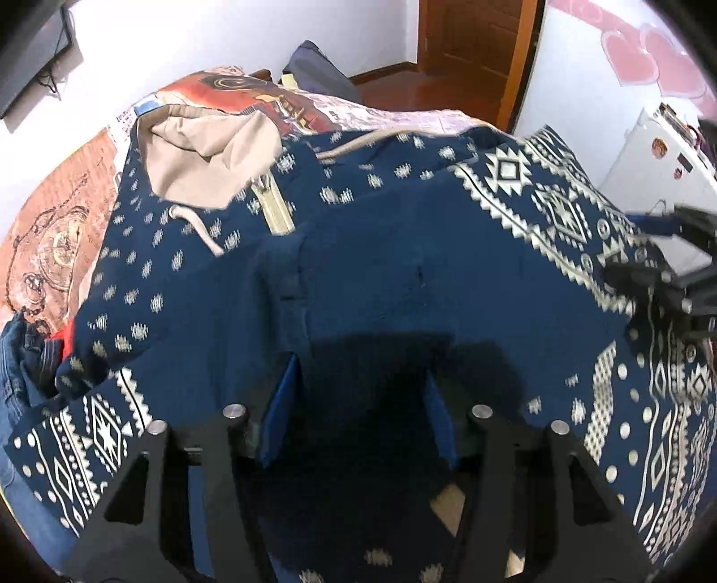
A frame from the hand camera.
The surface at <376, 503> vs the surface at <513, 382>: is the first one farther from the camera? (Y/N)
Answer:
N
How far is the surface at <421, 475> from me, looking through this camera? Roughly is fine.
Answer:
around 93 millimeters
i need the depth for the surface at <528, 384>
Roughly is fine.
Answer:
around 107 millimeters
Check if the surface at <527, 276> is closer to camera than the surface at <431, 118>. (Y/N)
Answer:
Y
The surface at <181, 402> — depth? Roughly is fine.
Answer:
around 109 millimeters
